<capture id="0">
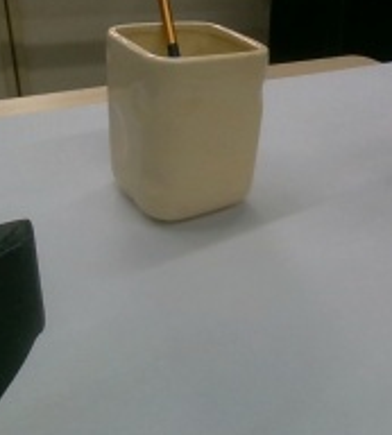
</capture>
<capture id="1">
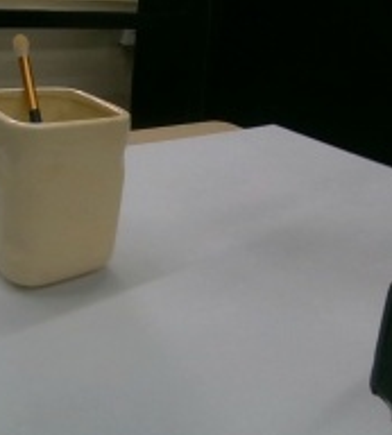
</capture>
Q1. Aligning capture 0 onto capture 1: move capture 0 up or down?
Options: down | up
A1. down

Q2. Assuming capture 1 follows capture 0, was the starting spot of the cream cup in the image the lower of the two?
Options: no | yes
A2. no

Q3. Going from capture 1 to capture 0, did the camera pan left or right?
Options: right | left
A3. left

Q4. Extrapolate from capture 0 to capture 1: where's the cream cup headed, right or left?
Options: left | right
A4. left

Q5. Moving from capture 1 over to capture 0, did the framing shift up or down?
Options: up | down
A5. down

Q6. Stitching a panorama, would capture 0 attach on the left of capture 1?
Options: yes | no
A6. yes

